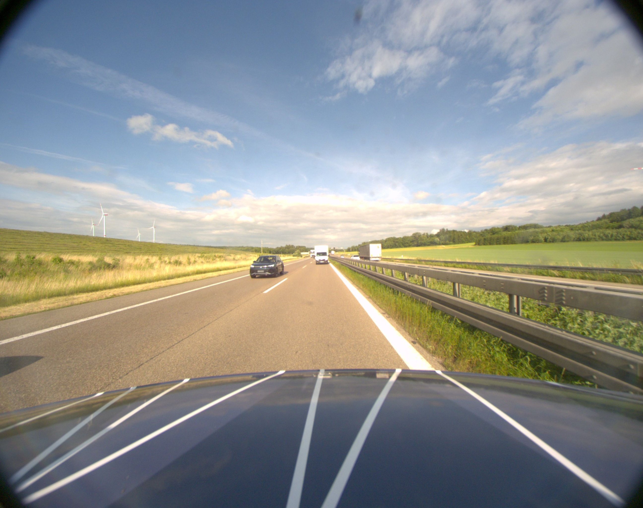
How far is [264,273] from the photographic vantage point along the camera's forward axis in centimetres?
1552

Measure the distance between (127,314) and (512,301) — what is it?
9.56 m

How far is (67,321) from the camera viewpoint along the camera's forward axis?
6.59m

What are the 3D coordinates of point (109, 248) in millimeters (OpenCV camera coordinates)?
(-44953, -1767, 47544)

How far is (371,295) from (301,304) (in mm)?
2683

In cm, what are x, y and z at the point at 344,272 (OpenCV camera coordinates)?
(182, 135, 1885)

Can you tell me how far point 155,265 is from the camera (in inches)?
1178

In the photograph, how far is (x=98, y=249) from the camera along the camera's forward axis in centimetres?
4324

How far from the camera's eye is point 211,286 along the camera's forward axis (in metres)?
13.2

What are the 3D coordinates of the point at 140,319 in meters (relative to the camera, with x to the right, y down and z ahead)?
(-5.22, 1.79, 6.47)

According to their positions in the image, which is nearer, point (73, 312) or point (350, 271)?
point (73, 312)

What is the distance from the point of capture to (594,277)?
43.0ft

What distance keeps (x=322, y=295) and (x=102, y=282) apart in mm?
12840

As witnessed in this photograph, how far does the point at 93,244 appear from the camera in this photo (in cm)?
4874

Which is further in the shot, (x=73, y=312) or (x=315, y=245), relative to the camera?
(x=315, y=245)

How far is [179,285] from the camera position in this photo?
1436cm

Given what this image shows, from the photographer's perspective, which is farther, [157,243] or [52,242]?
[157,243]

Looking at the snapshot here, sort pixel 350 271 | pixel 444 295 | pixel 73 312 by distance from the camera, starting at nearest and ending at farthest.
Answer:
pixel 444 295
pixel 73 312
pixel 350 271

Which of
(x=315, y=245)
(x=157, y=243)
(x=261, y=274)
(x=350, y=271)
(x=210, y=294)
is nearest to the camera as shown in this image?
(x=210, y=294)

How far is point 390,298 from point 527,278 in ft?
43.9

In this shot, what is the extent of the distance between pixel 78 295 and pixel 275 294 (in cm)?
1030

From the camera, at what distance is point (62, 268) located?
71.1 ft

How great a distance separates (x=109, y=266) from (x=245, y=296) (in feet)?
83.5
